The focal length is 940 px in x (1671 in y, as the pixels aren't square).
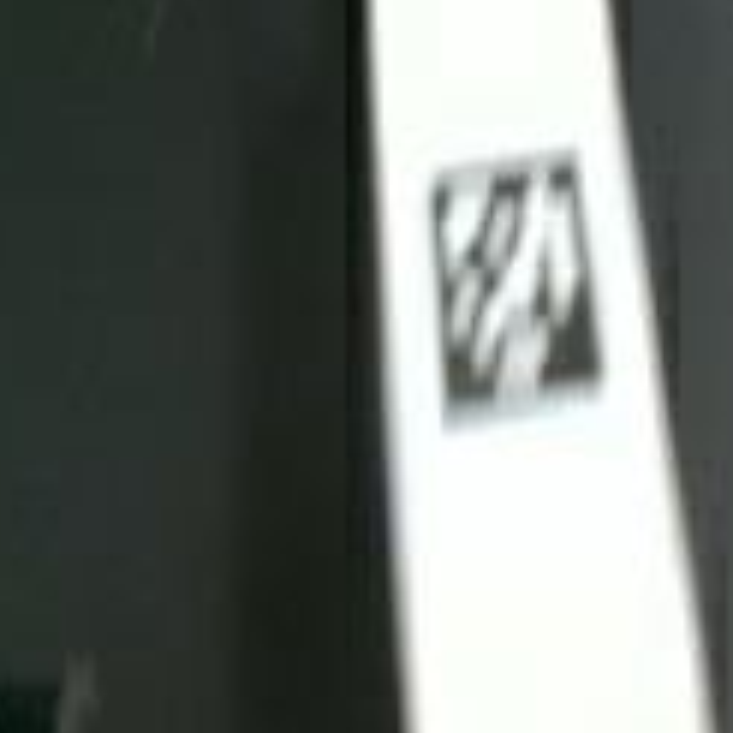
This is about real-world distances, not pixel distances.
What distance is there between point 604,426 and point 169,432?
0.224 ft

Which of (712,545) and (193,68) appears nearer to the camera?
(712,545)

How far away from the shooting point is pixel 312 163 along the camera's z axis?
15.7cm

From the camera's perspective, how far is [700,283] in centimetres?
14.6

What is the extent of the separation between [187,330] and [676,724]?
0.083m

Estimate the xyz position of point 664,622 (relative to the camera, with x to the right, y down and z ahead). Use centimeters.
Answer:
(3.2, 1.5, 9.9)

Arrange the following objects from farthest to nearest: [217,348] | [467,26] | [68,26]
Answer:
[68,26], [217,348], [467,26]

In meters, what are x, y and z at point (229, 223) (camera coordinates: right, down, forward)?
(-0.022, -0.013, 0.155)

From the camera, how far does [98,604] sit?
137mm

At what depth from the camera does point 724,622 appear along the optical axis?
0.425ft

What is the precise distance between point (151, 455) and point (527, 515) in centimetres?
6.3

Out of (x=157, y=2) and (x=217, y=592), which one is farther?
(x=157, y=2)

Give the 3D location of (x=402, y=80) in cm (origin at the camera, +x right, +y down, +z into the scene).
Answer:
(0.5, -2.1, 12.2)

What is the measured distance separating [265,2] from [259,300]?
0.036 metres

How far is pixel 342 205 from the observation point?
0.155 m

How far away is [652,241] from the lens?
0.149 metres

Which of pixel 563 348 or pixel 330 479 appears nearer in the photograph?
pixel 563 348

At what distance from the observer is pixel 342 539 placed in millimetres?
137

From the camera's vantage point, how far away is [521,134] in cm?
11.8

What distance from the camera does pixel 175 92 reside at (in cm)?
16.3

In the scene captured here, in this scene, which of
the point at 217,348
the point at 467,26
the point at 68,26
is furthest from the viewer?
the point at 68,26

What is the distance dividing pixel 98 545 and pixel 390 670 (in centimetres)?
4.3
